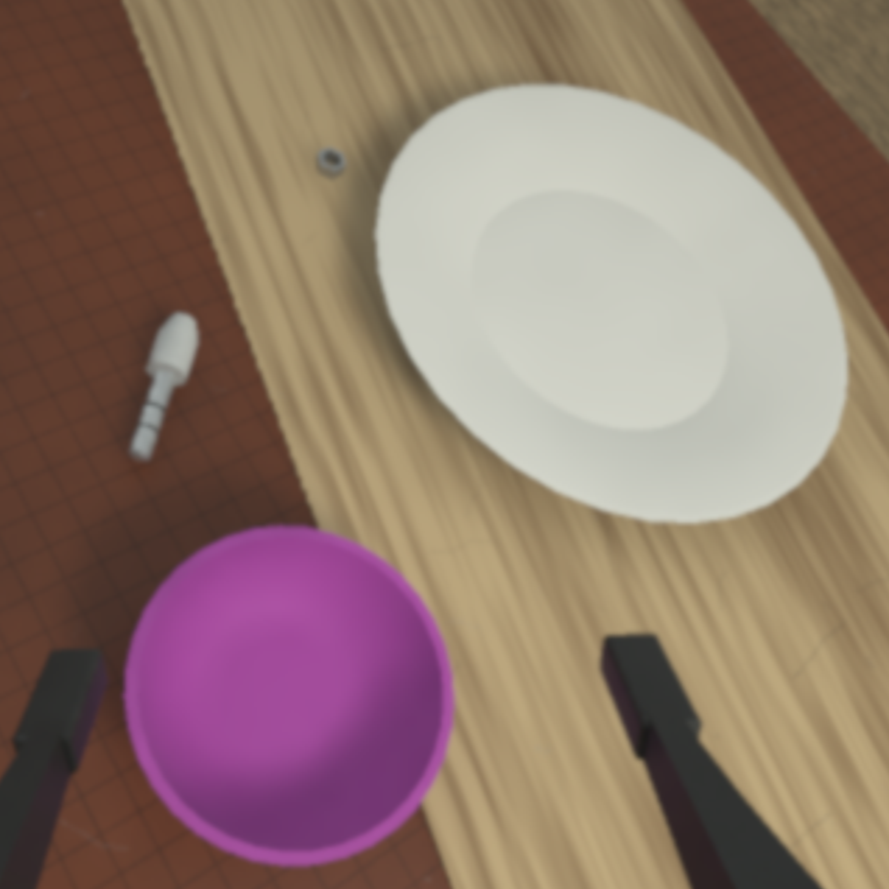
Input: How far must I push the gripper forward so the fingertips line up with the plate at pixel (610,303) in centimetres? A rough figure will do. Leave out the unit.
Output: 20
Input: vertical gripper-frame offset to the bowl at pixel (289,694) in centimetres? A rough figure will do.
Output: 7 down
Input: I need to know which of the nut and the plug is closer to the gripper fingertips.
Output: plug
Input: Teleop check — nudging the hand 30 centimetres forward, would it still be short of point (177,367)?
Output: no
